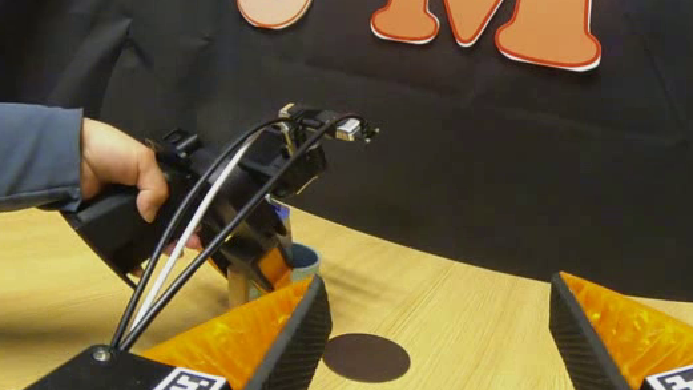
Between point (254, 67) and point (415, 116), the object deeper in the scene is point (254, 67).
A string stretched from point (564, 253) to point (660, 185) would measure 18.2 centimetres.
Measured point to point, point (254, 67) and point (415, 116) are 37.7 centimetres apart.
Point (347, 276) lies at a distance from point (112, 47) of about 84.3 centimetres.
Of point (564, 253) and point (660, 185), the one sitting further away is point (564, 253).
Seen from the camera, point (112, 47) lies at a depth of 90.3 centimetres.
